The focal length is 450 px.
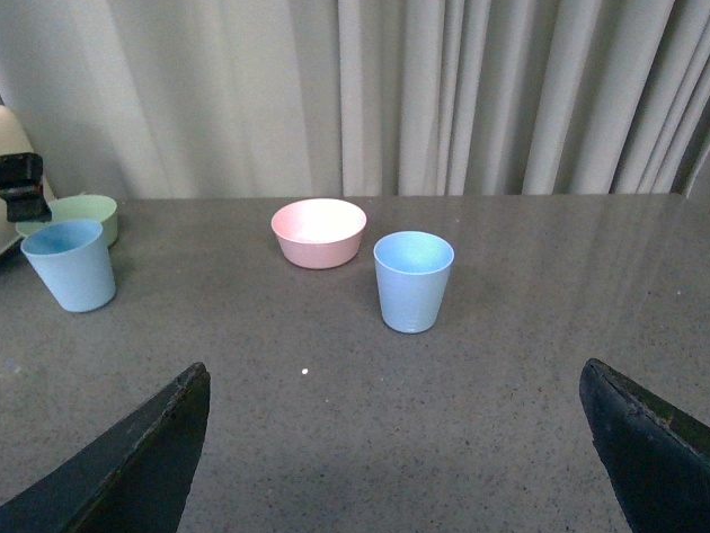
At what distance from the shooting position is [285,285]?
20.87 inches

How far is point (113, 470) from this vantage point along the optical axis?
6.6 centimetres

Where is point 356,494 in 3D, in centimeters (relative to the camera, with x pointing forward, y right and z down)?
(31.4, 0.1, 16.1)

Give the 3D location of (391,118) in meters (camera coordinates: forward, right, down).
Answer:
(0.687, 0.056, -0.225)

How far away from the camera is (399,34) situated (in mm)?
612

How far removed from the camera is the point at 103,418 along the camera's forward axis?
37.0 cm

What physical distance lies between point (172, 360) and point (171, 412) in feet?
1.247

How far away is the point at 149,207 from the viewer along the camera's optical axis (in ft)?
2.333

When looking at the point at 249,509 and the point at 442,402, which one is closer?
the point at 249,509

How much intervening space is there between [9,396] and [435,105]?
597 mm

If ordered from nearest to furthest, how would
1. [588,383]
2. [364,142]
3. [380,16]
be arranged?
[588,383], [380,16], [364,142]

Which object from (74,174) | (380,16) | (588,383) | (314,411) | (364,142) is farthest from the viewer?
(74,174)

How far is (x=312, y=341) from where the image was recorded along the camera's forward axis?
0.448 m

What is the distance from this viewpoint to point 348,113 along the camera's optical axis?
0.655 metres

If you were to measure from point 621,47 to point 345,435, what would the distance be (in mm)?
629

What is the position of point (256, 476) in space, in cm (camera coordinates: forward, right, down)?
(32.6, -7.2, 15.4)

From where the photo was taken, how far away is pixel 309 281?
1.768ft

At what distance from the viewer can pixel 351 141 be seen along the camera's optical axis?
684mm

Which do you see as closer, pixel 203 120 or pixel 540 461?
pixel 540 461

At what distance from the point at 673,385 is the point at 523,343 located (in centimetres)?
13.0

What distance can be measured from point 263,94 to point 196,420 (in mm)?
635

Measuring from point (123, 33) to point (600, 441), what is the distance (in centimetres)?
71.0
